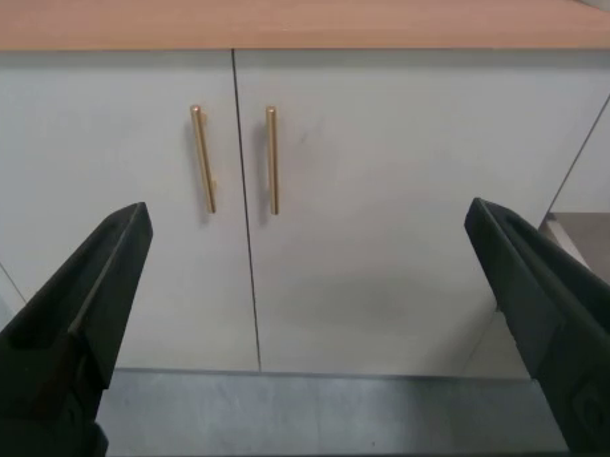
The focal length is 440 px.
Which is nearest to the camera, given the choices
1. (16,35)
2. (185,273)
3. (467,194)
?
(16,35)

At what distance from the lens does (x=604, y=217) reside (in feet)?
2.41

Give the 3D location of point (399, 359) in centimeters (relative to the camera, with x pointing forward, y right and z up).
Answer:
(82.5, 17.6, -24.7)

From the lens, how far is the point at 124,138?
1.589 feet

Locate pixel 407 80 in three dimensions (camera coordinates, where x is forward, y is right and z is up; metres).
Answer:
(0.450, 0.103, 0.151)

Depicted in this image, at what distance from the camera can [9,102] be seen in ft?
1.47

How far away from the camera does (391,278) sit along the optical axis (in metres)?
0.67

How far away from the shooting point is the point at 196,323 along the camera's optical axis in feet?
2.39

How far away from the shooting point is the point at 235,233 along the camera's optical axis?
590 mm

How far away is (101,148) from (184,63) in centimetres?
15.1

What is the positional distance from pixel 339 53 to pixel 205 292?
0.41 metres

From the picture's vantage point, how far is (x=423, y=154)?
0.52 metres

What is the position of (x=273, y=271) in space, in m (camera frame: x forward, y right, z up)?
(0.647, -0.049, -0.065)

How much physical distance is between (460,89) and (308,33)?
0.557ft

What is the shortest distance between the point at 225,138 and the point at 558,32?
34.2cm

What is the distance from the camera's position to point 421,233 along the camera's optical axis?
60.4cm

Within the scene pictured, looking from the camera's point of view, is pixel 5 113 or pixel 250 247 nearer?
pixel 5 113

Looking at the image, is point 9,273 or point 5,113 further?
point 9,273

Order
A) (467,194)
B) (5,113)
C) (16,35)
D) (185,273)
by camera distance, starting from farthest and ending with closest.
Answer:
(185,273)
(467,194)
(5,113)
(16,35)

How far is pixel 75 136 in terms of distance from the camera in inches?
18.87

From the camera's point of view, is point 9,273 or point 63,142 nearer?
point 63,142

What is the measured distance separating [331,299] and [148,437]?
0.48m

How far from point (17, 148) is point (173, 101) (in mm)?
203
